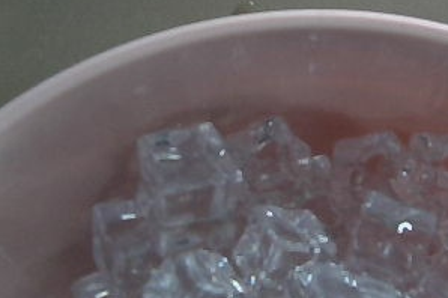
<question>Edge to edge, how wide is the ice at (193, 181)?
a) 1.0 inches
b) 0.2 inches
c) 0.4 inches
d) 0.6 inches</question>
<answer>a</answer>
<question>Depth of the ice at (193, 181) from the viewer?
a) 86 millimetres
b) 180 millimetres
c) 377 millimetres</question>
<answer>b</answer>
